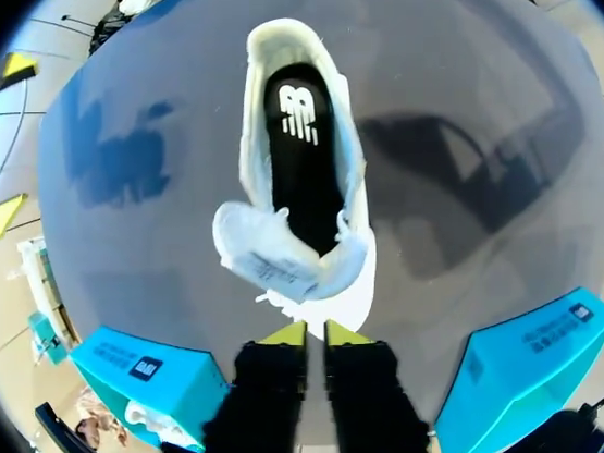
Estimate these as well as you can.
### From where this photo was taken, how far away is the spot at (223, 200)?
Roughly 256 mm.

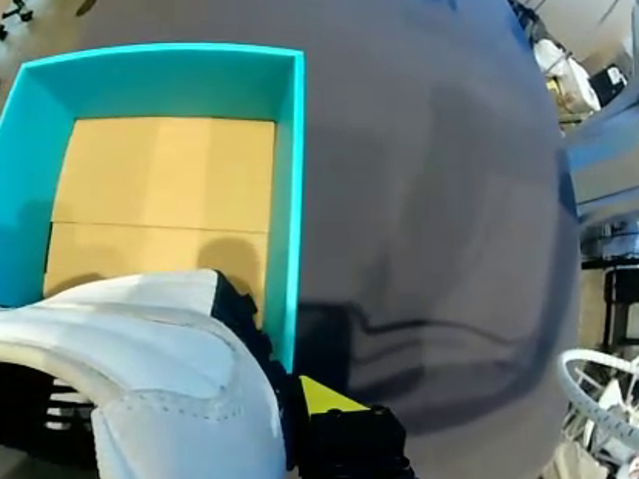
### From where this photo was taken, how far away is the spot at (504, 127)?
Roughly 517 mm.

